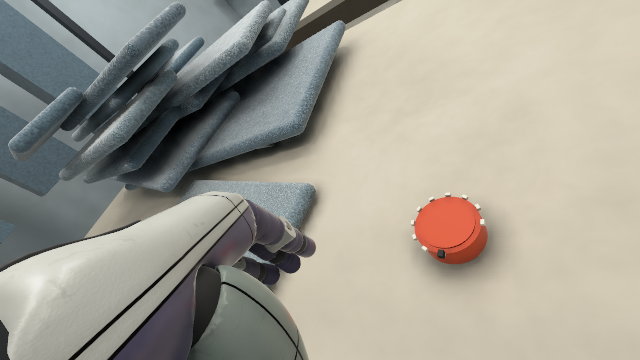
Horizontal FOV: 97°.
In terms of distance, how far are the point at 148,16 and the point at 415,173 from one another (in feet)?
13.60

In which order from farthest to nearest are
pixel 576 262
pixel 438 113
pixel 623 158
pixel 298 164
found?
pixel 298 164 > pixel 438 113 > pixel 623 158 > pixel 576 262

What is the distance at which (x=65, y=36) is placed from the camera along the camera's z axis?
111.21 inches

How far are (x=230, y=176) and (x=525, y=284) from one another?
3.079ft

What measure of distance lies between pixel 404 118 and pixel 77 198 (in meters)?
3.31

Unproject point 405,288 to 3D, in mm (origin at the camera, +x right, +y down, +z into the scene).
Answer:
(131, 167, 440)

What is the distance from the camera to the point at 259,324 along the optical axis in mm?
76

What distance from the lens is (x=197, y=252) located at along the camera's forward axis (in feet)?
0.26

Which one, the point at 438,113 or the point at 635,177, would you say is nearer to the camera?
the point at 635,177

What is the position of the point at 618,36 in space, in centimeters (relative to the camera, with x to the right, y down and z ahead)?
(49.6, -23.8, 47.6)

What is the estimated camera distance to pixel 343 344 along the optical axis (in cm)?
44.6

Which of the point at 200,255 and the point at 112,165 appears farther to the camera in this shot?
the point at 112,165

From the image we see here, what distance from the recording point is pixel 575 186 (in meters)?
0.39

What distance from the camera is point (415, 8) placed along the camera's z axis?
980 mm

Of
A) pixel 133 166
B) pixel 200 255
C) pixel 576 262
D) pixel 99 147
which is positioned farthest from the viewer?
pixel 133 166

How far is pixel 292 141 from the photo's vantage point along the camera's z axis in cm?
94.2

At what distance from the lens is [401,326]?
41.1cm

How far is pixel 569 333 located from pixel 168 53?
1383mm

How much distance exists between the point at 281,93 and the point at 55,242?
2944mm

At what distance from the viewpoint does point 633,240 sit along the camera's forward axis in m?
0.32

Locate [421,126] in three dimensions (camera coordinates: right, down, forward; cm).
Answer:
(22.2, -11.7, 62.6)

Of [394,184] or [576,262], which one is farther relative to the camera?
[394,184]

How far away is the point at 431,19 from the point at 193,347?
103.1 centimetres
